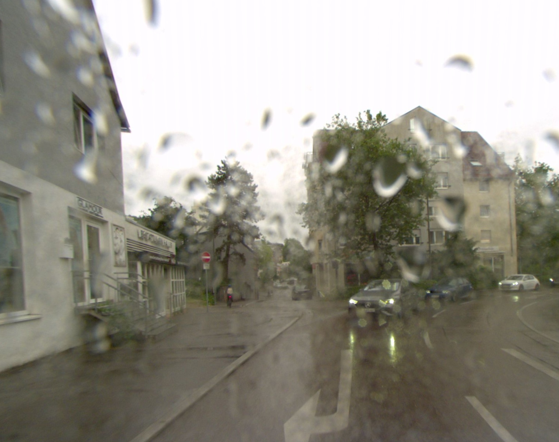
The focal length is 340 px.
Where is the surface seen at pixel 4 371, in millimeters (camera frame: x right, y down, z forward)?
(-4551, 2577, 6063)

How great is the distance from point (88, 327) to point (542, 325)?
13899 mm

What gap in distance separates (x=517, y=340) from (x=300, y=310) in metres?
11.8

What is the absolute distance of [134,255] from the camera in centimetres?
1300

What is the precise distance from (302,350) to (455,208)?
28.7m

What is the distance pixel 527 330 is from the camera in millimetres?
9015

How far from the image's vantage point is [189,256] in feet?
139

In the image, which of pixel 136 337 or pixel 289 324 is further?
pixel 289 324

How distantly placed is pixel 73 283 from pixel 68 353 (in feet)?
5.10

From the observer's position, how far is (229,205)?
136ft

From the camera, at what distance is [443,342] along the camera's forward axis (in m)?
7.70

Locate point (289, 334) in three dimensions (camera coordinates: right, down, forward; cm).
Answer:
(33, 334, 960)

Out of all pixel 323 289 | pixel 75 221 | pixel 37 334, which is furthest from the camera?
pixel 323 289

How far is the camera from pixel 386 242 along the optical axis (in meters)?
26.8

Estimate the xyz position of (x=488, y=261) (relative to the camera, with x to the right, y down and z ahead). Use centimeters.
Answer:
(2470, 453, 3609)

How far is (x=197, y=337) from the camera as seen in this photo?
9507 mm

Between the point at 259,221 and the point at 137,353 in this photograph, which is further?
the point at 259,221

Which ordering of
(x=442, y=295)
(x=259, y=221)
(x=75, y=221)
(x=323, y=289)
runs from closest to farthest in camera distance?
1. (x=75, y=221)
2. (x=442, y=295)
3. (x=323, y=289)
4. (x=259, y=221)

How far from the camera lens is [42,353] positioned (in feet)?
23.3

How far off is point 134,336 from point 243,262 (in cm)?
3311

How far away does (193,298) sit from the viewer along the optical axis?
101ft

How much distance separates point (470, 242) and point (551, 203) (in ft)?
52.4

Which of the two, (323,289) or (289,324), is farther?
(323,289)
